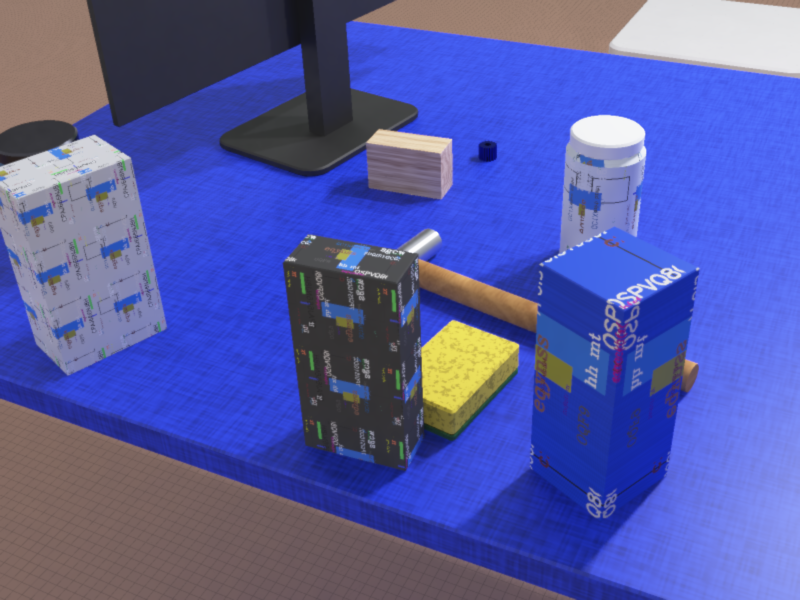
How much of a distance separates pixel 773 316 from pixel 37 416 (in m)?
1.53

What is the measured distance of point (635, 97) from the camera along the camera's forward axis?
1295mm

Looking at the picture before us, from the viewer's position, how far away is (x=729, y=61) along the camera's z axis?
7.046ft

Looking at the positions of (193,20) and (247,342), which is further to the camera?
(193,20)

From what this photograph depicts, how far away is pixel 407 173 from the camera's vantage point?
3.559 ft

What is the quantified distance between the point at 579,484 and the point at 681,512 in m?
0.07

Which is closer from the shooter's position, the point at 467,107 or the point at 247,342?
the point at 247,342

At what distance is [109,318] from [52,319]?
2.06 inches

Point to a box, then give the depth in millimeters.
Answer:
[80, 251], 810 millimeters

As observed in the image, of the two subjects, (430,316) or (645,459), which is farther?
(430,316)

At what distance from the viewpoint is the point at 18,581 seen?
162.2 cm

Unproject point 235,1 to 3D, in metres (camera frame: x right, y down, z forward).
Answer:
(-0.176, -0.320, 1.057)

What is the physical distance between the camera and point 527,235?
3.336 ft

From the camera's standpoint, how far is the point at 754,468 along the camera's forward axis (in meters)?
0.73

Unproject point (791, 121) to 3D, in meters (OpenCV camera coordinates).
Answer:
(0.483, -0.220, 1.217)

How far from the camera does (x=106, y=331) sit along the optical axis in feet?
2.82

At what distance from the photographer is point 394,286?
647 millimetres

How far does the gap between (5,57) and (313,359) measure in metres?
3.40
